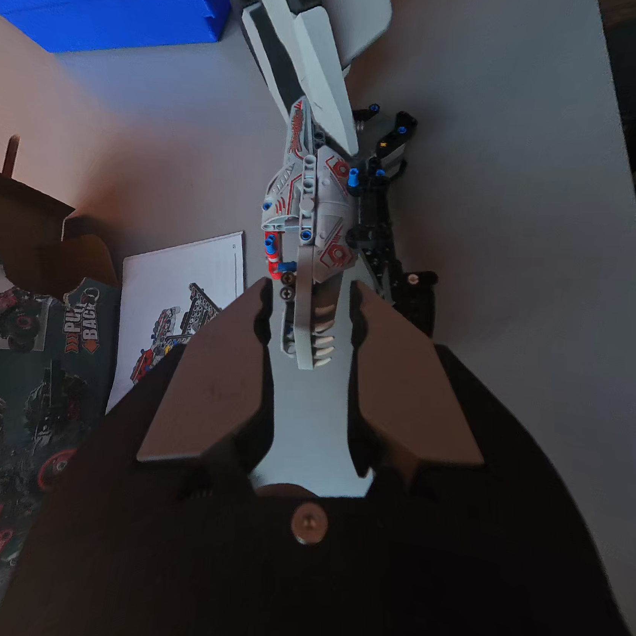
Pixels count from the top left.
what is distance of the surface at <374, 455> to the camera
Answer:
~73 mm
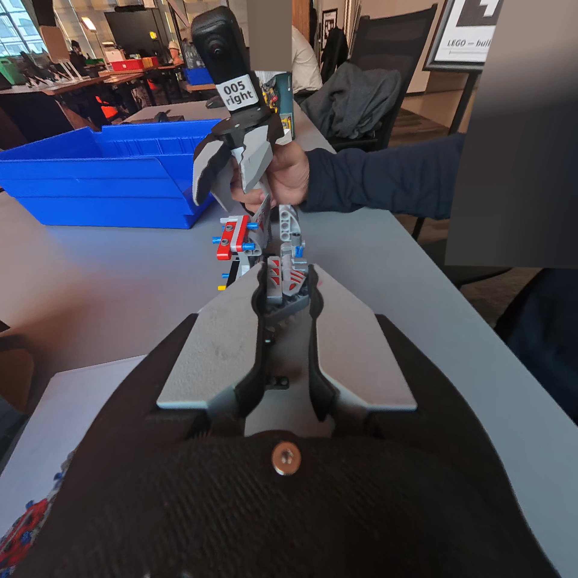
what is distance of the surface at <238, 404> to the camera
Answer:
~69 mm
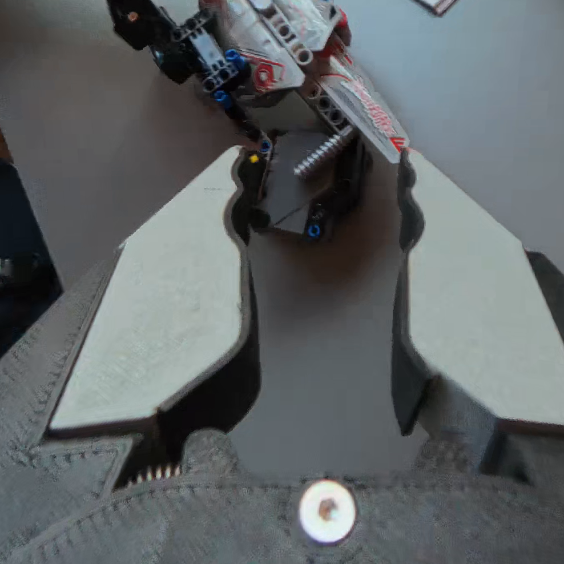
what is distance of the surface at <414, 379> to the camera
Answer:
~74 mm
